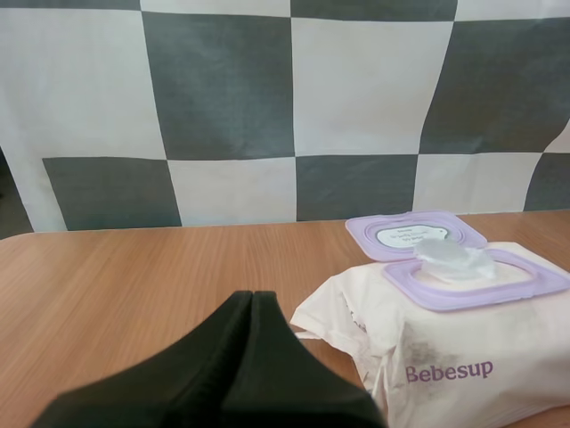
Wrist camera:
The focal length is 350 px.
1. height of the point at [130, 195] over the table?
The point at [130, 195] is 4.3 centimetres above the table.
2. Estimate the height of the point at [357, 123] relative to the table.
Measured up from the table, the point at [357, 123] is at 12.5 centimetres.
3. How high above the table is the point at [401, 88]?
Relative to the table, the height of the point at [401, 88] is 16.8 centimetres.
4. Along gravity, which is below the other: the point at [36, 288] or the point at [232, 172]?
The one that's lower is the point at [36, 288].
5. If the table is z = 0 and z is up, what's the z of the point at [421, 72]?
Measured up from the table, the point at [421, 72] is at 18.5 centimetres.
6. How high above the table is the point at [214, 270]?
Relative to the table, the height of the point at [214, 270] is 0.0 centimetres.
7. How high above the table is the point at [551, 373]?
The point at [551, 373] is 6.0 centimetres above the table.
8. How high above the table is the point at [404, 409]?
Measured up from the table, the point at [404, 409] is at 4.4 centimetres.
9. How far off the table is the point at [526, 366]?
Relative to the table, the height of the point at [526, 366] is 6.3 centimetres.
